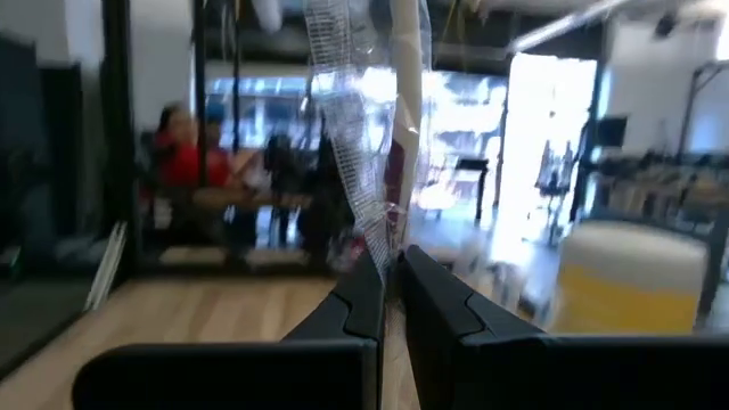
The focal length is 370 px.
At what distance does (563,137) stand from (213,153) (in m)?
4.33

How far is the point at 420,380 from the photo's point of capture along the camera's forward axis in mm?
82

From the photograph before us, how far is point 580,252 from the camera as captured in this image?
12.42 inches

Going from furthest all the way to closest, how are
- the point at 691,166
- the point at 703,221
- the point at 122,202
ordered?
the point at 691,166 > the point at 703,221 > the point at 122,202

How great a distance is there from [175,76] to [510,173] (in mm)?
4006

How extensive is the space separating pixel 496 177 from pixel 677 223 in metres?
2.09

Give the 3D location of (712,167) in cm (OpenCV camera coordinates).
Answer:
(287.2, -27.0, 300.5)

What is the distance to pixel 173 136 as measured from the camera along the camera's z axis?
6.350 feet

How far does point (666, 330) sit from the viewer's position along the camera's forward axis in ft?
0.94

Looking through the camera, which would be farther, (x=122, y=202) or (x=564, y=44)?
(x=564, y=44)

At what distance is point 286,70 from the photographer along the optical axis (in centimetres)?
394.7

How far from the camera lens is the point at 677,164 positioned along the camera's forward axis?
3.18m

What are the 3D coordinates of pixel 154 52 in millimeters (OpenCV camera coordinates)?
(-1990, -1415, 3509)

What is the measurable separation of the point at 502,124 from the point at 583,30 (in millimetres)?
1491

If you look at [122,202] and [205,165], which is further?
[205,165]

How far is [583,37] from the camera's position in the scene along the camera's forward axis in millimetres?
4544

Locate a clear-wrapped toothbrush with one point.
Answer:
(365,125)

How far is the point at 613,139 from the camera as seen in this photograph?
3618 mm
